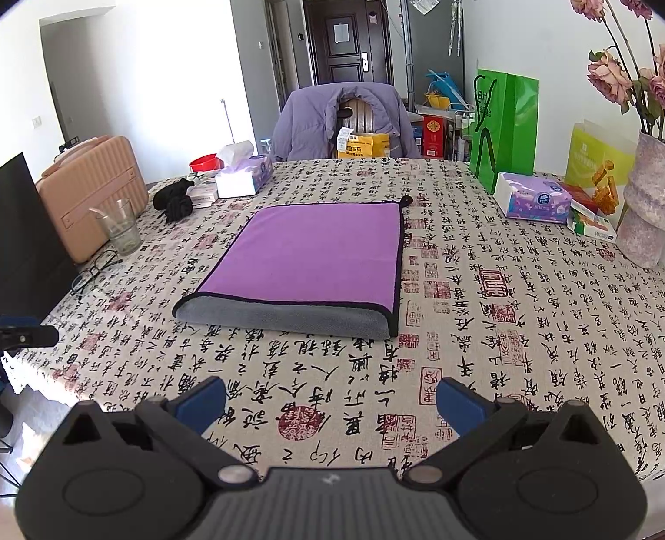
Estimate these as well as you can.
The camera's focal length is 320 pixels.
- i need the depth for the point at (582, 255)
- 17.5 in
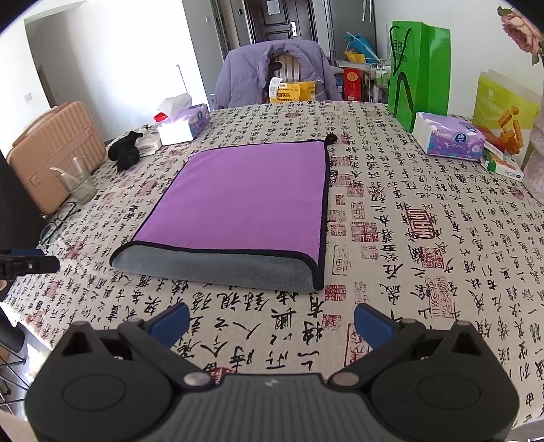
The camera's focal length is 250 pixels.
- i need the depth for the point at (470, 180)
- 13.9 in
